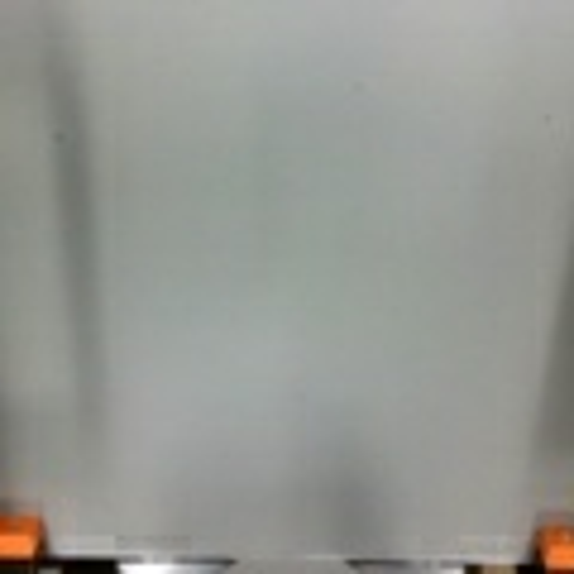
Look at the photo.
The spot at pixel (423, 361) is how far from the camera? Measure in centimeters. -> Looks like 35.0 centimeters.
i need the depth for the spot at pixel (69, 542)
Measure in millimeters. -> Roughly 384 millimeters.
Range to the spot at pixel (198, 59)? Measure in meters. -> 0.296 meters, roughly.
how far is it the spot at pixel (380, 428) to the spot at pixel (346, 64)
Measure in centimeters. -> They're about 17.5 centimeters apart.
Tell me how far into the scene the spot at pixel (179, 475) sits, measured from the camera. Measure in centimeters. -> Roughly 37.2 centimeters.
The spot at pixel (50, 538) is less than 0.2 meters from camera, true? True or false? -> false
